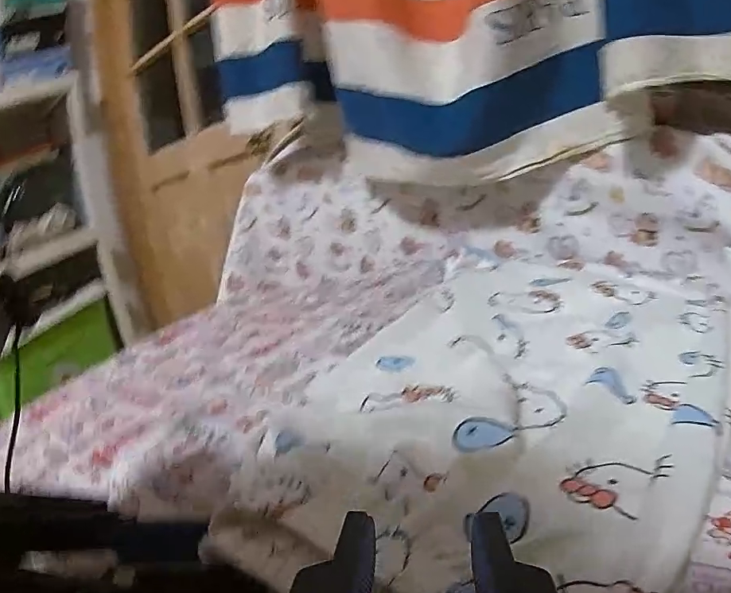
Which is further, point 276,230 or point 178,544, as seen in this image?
point 276,230

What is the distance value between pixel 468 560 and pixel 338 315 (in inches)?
12.57

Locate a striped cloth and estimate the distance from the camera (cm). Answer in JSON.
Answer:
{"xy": [583, 24], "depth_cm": 40.2}

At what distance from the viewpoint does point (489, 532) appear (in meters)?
0.097

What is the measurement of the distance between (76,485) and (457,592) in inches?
9.84

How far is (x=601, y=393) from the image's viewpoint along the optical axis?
209mm

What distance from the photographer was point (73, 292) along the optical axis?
45.85 inches

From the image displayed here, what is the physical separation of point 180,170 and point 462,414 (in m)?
1.150

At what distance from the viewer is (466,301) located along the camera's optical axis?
1.132 ft

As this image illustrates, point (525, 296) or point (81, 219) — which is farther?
point (81, 219)

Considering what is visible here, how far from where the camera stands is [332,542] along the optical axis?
0.447 feet

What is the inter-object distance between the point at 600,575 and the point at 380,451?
0.325 ft

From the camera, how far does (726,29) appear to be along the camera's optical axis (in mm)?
282

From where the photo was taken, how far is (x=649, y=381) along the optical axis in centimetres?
21.1

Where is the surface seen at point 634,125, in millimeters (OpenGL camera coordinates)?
(248, 178, -401)

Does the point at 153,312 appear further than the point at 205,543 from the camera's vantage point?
Yes

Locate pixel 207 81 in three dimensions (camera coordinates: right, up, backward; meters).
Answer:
(-0.371, 0.512, -1.019)

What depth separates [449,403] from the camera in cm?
22.0
